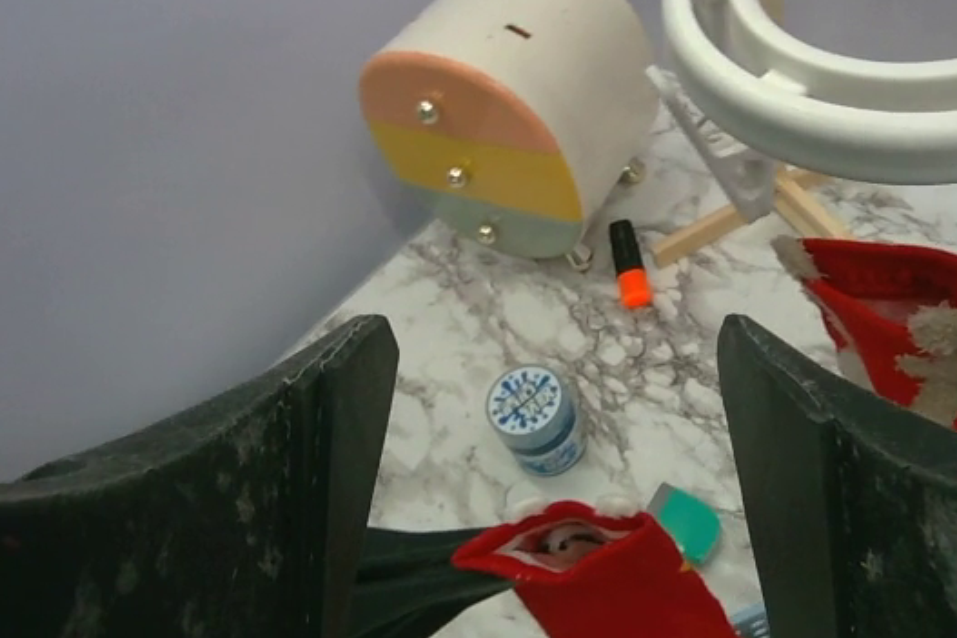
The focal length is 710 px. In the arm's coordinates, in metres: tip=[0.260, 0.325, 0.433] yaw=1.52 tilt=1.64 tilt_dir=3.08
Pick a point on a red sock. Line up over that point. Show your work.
Red sock: pixel (607, 586)
Going straight down, the gripper lands at: (684, 619)
Offset right in the picture ≈ -0.021 m
Offset up in the picture ≈ -0.001 m
Picture right, in the arm's axes = (cos(yaw), sin(yaw)) = (cos(1.52), sin(1.52)) = (0.051, 0.999)
Picture up, in the arm's axes = (-sin(yaw), cos(yaw)) = (-0.999, 0.051)
Move = offset right × picture right + offset up × picture up = -0.021 × (0.051, 0.999) + (-0.001) × (-0.999, 0.051) = (0.000, -0.021) m
Goal = tip + move = (0.260, 0.325) + (0.000, -0.021) = (0.260, 0.304) m
Distance to move = √(0.000² + (-0.021)²) = 0.021 m
Lined up to begin with (within 0.02 m)? 0.021 ≥ 0.02, so no
